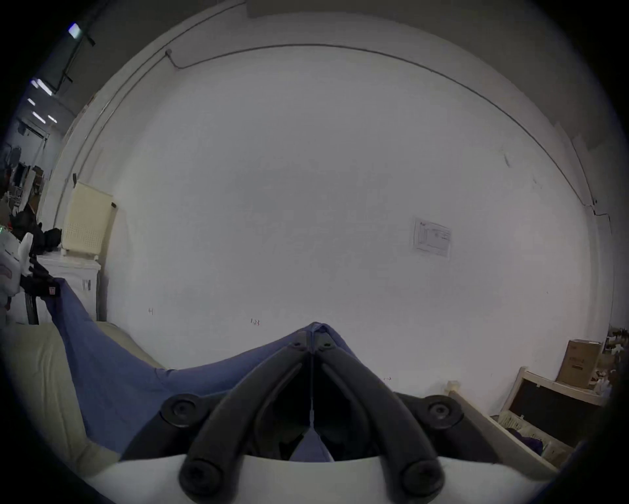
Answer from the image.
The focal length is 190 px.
> If I'm looking through this camera, how far away is the surface at (259, 283) in inches?
Around 28.8 inches.
> If I'm looking through this camera, how far away is the surface at (335, 232) in inches?
Around 29.3 inches.
> If I'm looking through this camera, how far away is the surface at (254, 272) in inches?
Around 29.1 inches.
> If I'm looking through this camera, how far away is the surface at (221, 158) in inches?
Around 32.5 inches.
> If I'm looking through this camera, how far away is the surface at (358, 301) in inches?
Around 27.7 inches.
> If I'm looking through this camera, how far away is the surface at (406, 258) in inches?
Around 28.2 inches.
